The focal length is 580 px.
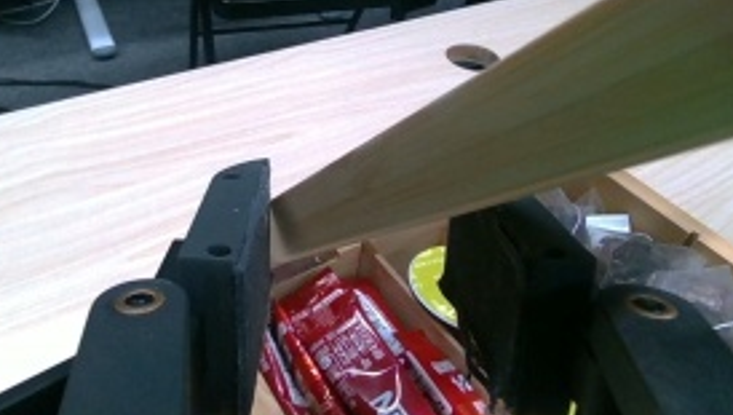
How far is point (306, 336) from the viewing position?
216 mm

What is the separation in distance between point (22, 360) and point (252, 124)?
0.732 ft

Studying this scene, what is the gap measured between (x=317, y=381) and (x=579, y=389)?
0.14m

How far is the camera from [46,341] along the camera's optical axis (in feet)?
0.91

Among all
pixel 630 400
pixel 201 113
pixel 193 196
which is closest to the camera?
pixel 630 400

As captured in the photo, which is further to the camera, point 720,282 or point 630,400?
point 720,282

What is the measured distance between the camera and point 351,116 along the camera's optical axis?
0.45 metres

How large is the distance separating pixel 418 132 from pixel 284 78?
0.42 meters

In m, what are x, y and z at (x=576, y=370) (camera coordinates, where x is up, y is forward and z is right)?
(-0.021, 0.079, 0.027)

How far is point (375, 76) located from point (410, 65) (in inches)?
1.53

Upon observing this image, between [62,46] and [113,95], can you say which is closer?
[113,95]

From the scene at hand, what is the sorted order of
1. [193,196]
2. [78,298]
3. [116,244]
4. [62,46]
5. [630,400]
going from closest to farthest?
[630,400], [78,298], [116,244], [193,196], [62,46]

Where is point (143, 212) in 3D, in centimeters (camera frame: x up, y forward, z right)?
(-0.3, 34.8, -13.8)

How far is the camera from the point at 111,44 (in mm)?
1619

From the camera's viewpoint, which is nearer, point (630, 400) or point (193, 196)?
point (630, 400)

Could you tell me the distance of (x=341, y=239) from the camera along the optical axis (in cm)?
9.3

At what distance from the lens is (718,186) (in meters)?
0.44

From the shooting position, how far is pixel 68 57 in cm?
159.3

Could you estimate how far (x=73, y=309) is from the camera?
29.2 centimetres

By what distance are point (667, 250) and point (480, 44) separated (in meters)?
0.33

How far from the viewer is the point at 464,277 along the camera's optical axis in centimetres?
9.8

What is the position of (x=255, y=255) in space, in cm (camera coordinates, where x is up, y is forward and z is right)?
(-0.7, 8.4, -1.6)

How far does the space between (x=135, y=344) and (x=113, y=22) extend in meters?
1.98
